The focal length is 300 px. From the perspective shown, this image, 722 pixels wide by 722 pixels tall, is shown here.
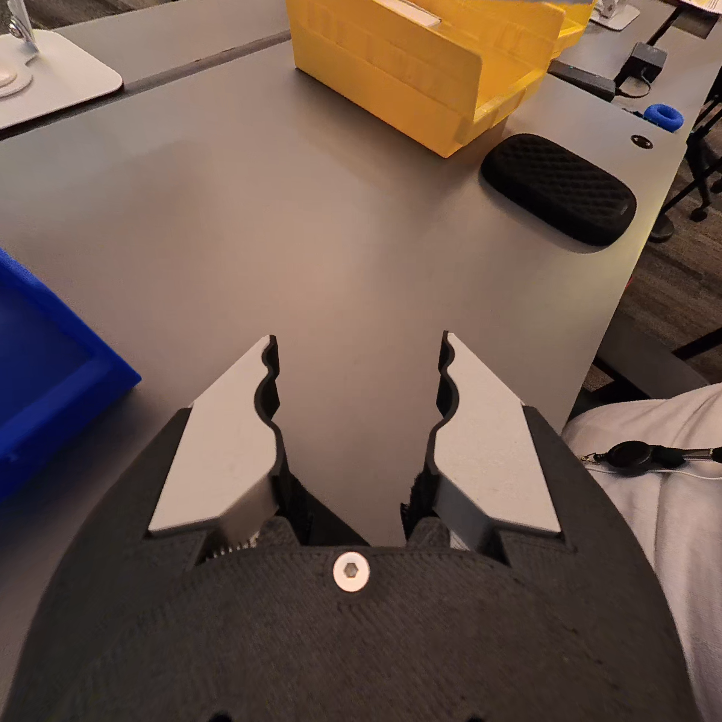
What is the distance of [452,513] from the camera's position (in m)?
0.069

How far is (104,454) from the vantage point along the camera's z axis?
0.195 m

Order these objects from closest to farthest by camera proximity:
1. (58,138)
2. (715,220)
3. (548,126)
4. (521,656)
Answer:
1. (521,656)
2. (58,138)
3. (548,126)
4. (715,220)

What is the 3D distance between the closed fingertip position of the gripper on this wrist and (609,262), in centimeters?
35.1

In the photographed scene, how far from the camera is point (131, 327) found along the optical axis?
234 millimetres

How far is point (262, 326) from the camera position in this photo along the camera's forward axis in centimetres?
25.0

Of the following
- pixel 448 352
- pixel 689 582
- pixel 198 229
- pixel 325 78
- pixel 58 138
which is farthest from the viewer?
pixel 325 78

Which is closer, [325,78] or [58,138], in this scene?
[58,138]

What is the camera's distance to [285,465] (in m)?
0.079

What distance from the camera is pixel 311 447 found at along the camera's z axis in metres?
0.214

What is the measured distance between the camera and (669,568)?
0.659ft

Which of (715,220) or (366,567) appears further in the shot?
(715,220)

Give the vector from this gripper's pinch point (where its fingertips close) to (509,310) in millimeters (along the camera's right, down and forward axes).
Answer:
(144, -34, 139)

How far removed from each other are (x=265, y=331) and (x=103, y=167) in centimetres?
25.1

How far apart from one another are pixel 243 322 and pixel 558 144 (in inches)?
18.08

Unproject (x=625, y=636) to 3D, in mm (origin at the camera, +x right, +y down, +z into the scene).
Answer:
(40, 42, 46)

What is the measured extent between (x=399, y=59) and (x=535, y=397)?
0.384 meters

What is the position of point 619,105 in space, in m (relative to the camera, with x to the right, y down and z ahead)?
(0.503, -0.497, 0.588)

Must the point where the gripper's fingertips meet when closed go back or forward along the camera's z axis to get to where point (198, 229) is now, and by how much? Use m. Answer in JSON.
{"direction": "forward", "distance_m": 0.131}

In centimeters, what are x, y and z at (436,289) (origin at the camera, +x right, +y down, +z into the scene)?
(7.3, -6.9, 29.1)

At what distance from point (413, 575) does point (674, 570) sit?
26.8 centimetres

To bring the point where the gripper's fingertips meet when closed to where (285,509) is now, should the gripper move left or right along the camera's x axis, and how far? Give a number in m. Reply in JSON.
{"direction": "left", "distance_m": 0.046}

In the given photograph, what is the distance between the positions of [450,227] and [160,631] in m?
0.365

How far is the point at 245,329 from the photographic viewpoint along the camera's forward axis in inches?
9.71

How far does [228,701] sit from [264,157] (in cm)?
41.5

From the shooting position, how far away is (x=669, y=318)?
1302 mm

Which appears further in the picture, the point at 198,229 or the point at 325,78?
the point at 325,78
